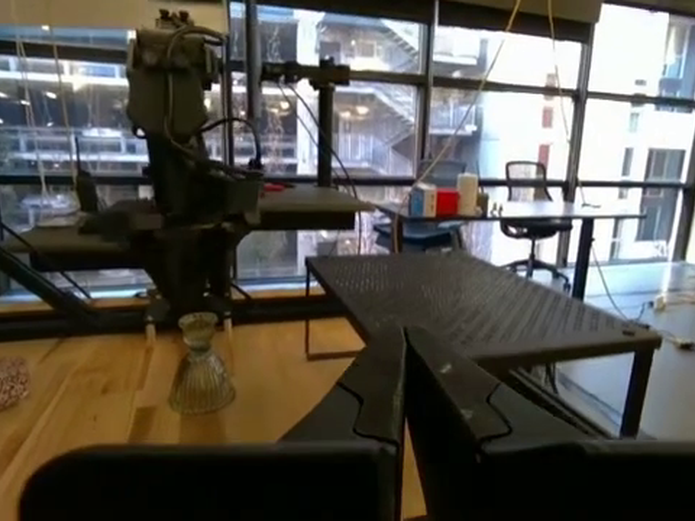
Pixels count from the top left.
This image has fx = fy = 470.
| pixel column 435, row 240 depth from viewpoint | 3.26 meters |
| pixel column 665, row 159 depth value | 3.92 meters |
| distance camera to pixel column 380, row 28 | 3.31 meters |
| pixel column 435, row 240 to pixel column 665, row 159 straight line | 2.33 meters |
| pixel column 118, row 65 to pixel column 416, row 132 dist | 2.01 meters |
| pixel column 118, row 65 depth from viewpoint | 2.93 meters |
| pixel column 691, row 281 distance from viewpoint | 3.85 meters |
